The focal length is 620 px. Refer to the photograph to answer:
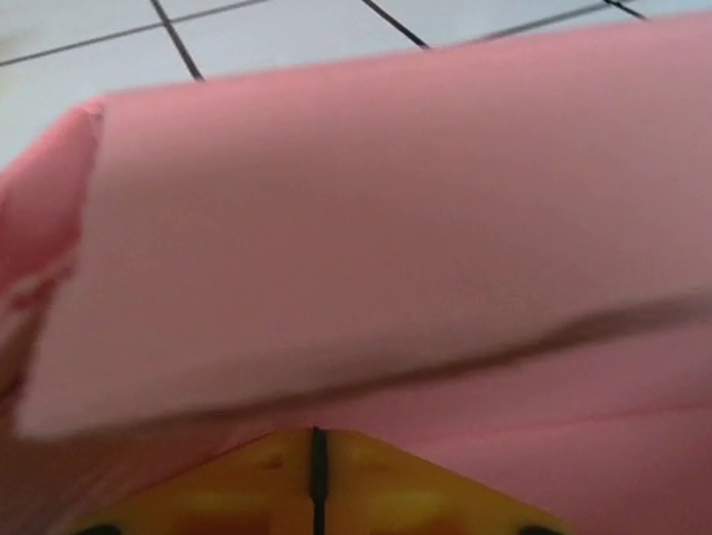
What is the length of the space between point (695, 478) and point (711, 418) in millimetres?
16

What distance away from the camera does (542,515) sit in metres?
0.07

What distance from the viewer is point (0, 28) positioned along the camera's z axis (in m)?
0.32

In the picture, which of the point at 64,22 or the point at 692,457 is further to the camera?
the point at 64,22

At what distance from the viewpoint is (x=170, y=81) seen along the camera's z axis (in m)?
0.27

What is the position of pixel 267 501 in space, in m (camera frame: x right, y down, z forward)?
(-0.010, 0.026, 0.071)

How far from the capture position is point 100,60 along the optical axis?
284mm

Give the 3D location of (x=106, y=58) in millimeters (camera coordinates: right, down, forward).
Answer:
(-120, -101, 285)

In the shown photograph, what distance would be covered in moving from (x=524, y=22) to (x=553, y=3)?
26 mm

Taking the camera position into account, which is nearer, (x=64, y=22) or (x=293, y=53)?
(x=293, y=53)

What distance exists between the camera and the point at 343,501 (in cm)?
7.0

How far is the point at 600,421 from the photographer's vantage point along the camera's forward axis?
143 millimetres

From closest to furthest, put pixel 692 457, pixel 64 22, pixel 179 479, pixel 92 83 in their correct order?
pixel 179 479 → pixel 692 457 → pixel 92 83 → pixel 64 22

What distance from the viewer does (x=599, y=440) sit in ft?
0.46

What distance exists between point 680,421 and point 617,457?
0.060 feet

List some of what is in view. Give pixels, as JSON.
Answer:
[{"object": "paper box", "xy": [440, 217]}]

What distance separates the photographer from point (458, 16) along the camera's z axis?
0.30m

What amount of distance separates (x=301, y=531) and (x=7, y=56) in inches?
12.31
